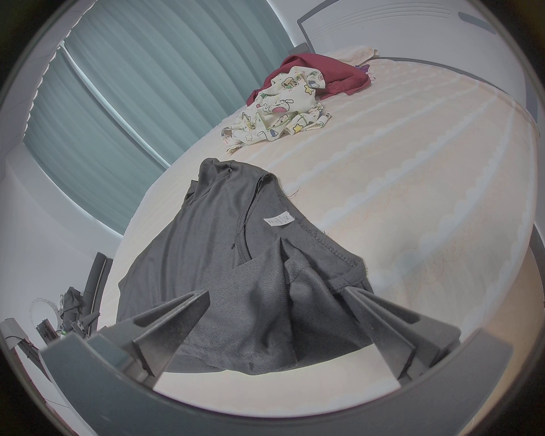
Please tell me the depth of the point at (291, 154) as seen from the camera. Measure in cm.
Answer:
approx. 24.3 centimeters
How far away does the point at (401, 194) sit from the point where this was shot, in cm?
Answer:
approx. 11.7 centimeters
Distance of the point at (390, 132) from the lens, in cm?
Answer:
approx. 16.3 centimeters
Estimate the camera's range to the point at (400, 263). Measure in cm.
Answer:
approx. 9.2 centimeters
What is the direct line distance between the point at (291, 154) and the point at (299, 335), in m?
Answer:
approx. 0.250 meters
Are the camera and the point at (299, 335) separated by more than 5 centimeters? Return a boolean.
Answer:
true
